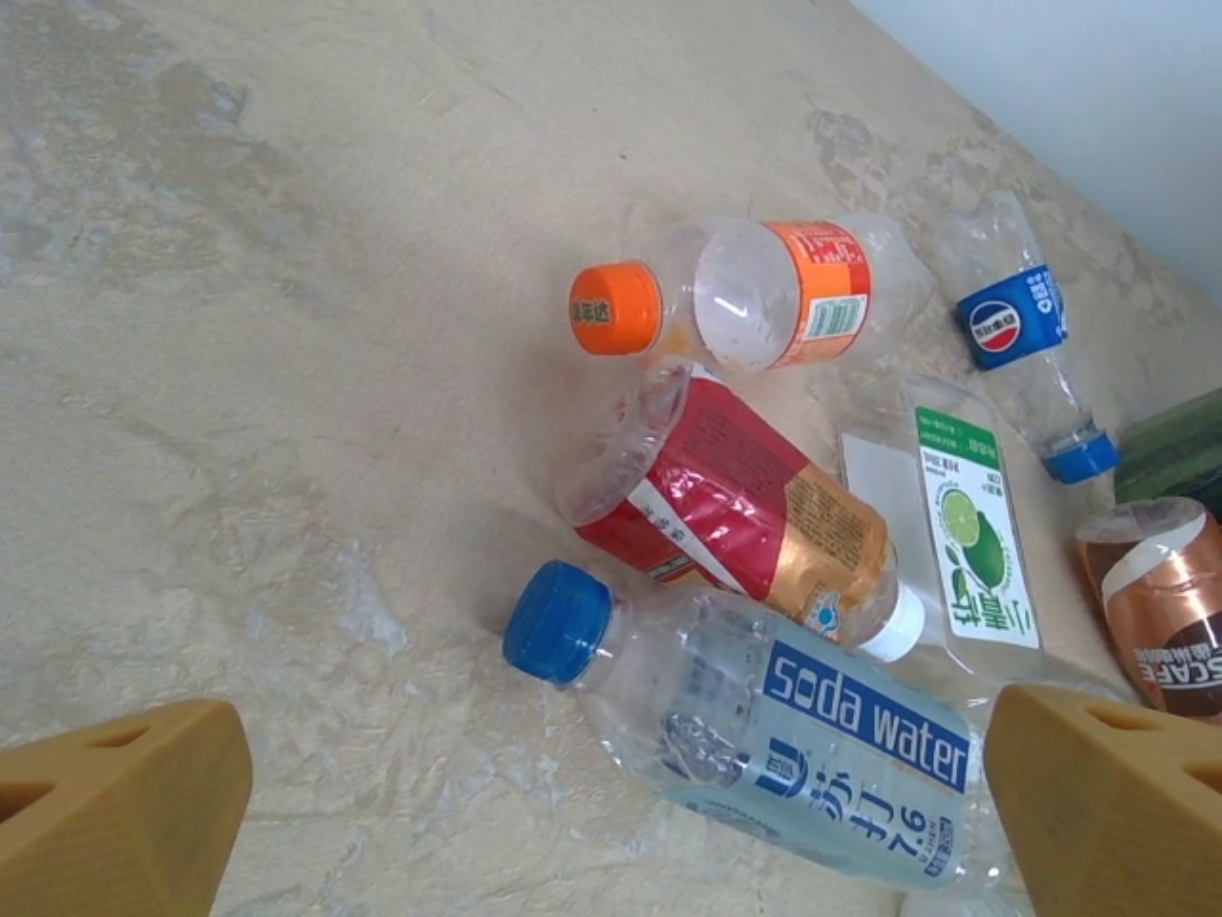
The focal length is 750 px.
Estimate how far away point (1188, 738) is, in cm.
7.3
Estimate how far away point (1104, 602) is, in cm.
36.5
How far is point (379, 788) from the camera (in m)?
0.197
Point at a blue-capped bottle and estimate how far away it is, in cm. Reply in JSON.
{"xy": [999, 281], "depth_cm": 38.4}
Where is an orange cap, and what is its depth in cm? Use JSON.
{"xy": [613, 297], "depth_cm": 23.9}
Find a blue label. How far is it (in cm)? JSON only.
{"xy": [1012, 319], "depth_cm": 38.0}
